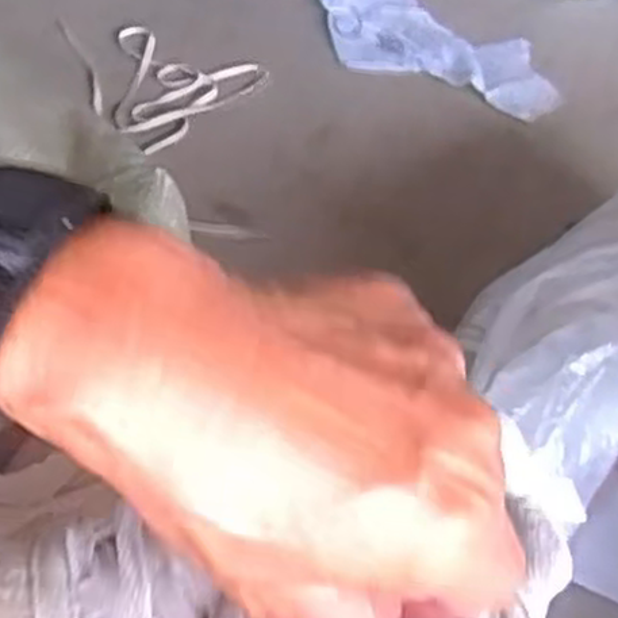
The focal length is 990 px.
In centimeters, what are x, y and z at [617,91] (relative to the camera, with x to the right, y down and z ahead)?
(29.3, -20.7, 92.7)

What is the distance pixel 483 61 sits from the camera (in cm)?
95.4

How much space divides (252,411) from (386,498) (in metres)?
0.033

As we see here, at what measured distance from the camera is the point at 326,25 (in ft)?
3.369

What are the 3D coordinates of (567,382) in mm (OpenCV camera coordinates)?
(133, 36, 521)

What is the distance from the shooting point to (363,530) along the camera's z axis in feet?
0.696

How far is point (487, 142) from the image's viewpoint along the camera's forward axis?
901mm

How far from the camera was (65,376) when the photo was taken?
194 millimetres

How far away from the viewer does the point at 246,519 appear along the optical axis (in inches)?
8.12

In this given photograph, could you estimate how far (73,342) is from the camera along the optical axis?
0.195 meters

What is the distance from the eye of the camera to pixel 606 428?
20.43 inches

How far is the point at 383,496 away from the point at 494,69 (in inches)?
31.34

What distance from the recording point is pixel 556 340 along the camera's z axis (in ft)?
1.842

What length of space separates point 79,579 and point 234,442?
94 millimetres

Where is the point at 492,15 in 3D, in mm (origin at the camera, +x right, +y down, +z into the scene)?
(196, -313, 1030)
